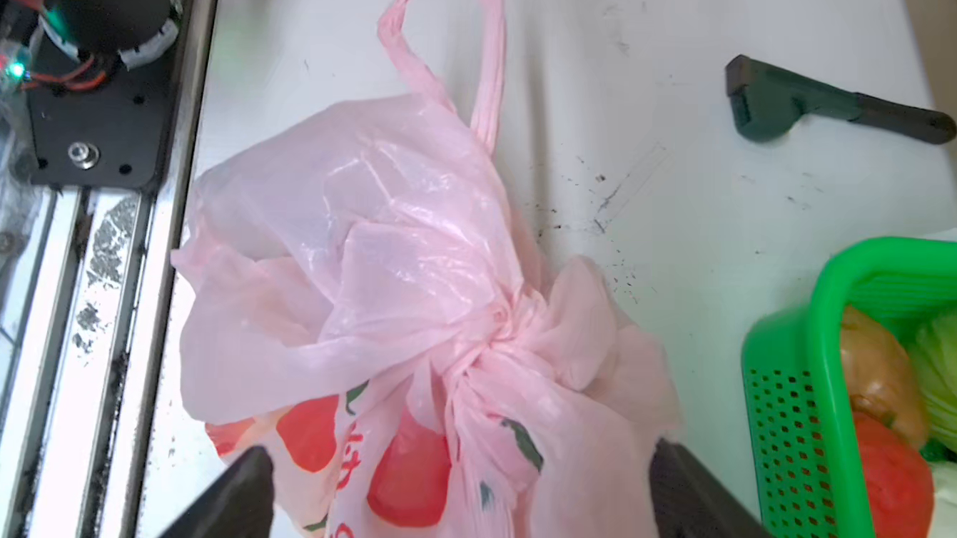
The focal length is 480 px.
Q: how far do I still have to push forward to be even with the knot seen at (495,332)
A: 5 cm
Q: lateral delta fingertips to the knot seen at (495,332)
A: 1 cm to the right
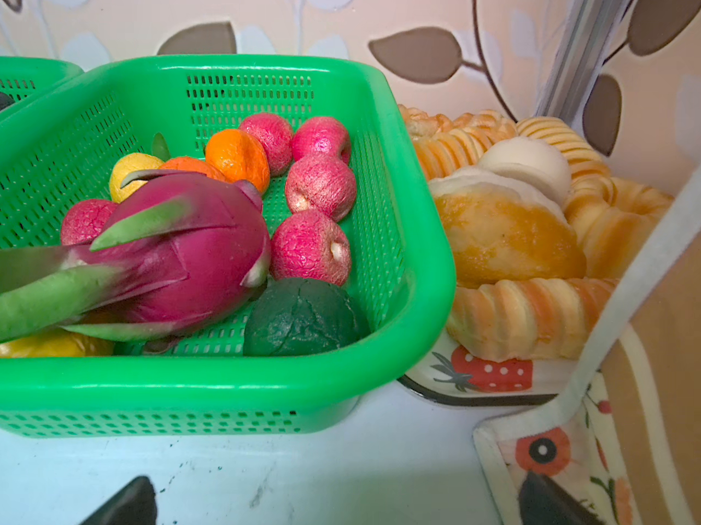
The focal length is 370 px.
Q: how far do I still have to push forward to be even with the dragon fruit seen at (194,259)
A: 11 cm
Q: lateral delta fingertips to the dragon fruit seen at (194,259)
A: 7 cm to the left
